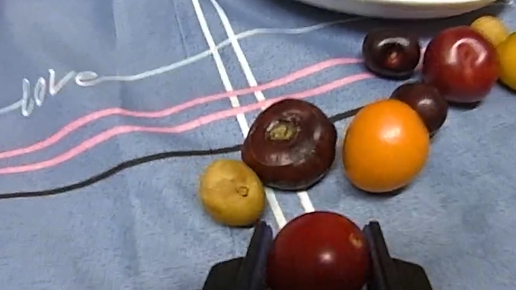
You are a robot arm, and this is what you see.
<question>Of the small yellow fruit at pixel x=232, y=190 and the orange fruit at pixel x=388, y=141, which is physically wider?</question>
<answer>The orange fruit</answer>
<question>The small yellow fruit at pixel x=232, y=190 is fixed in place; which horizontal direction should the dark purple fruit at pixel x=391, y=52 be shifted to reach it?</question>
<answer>Left</answer>
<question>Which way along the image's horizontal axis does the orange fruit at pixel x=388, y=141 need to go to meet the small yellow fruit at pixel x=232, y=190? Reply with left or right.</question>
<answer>Left</answer>
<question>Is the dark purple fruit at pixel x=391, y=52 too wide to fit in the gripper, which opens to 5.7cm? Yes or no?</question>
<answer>No</answer>
